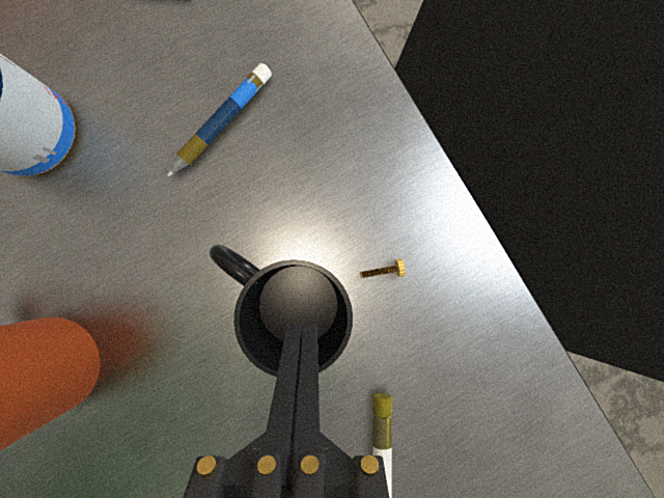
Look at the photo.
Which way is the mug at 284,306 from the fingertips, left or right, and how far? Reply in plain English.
Roughly 2.5 cm to the left.
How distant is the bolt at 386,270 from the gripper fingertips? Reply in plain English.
It's 15.3 cm.
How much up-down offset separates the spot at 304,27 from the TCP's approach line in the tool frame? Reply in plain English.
That's 11.1 cm up, gripper frame.
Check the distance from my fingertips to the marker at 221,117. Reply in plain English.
Close to 21.1 cm.
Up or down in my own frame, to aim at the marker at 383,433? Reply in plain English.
Down, as the camera sees it.
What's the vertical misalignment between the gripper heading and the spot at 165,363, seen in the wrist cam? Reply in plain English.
Estimate: 11.3 cm down.
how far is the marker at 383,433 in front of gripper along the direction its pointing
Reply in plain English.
Roughly 5.7 cm.
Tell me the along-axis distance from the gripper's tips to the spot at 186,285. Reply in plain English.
It's 12.5 cm.
